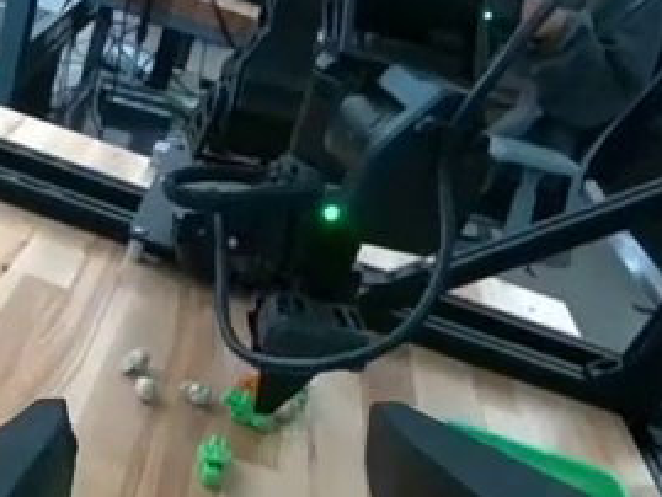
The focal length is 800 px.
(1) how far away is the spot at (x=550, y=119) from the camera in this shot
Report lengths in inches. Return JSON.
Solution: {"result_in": 79}
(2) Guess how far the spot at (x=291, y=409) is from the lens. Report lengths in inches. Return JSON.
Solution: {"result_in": 20}
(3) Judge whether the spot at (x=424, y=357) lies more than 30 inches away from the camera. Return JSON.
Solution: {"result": false}
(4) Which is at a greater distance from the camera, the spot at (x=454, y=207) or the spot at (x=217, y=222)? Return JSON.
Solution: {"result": "spot at (x=217, y=222)"}
